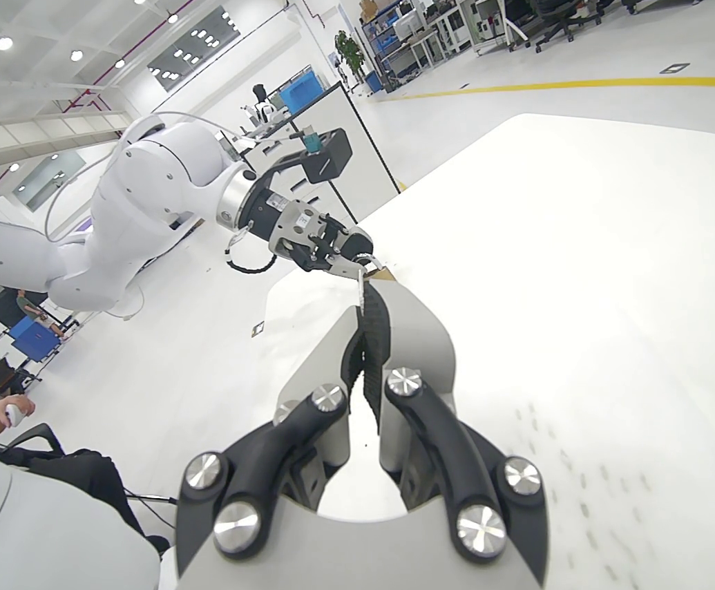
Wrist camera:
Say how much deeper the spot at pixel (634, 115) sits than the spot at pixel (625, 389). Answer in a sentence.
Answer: I'd say 143.3 cm.
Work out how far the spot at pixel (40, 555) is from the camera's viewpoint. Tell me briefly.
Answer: 24.2 cm, roughly.
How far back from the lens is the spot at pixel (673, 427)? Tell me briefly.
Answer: Maybe 16.9 cm.
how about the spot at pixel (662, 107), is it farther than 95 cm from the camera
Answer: Yes
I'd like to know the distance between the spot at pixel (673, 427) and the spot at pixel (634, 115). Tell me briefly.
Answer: Straight line: 214.5 cm.
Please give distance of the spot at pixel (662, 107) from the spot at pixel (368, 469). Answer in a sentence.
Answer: The distance is about 222.8 cm.
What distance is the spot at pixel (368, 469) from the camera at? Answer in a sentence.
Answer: It's 25.4 cm away.
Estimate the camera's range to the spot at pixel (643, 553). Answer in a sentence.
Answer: It's roughly 14.0 cm from the lens.
